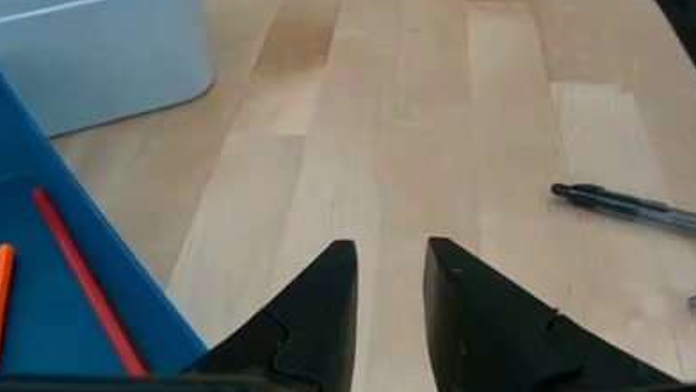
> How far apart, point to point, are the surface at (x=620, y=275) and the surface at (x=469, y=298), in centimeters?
The surface at (x=620, y=275) and the surface at (x=469, y=298) sit about 20.5 cm from each other.
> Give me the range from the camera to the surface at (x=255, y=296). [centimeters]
The surface at (x=255, y=296) appears at a camera distance of 25.6 cm.
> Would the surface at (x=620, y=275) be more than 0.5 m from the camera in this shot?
No
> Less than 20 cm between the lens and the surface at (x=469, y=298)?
Yes
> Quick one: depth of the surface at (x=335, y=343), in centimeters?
Looking through the camera, the surface at (x=335, y=343) is about 6.8 cm away.
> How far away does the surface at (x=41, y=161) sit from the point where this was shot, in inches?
From the viewpoint of this photo, the surface at (x=41, y=161) is 11.0 in away.
